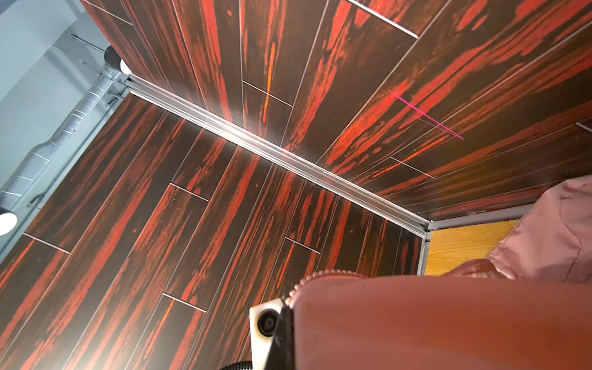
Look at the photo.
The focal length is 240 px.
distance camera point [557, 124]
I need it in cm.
~30 centimeters
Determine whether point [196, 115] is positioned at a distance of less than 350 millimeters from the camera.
no
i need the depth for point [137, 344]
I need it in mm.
~525 millimeters
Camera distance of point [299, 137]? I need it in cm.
~58 centimeters
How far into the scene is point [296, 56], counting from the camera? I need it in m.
~0.36 meters
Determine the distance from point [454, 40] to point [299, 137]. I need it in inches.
~14 inches
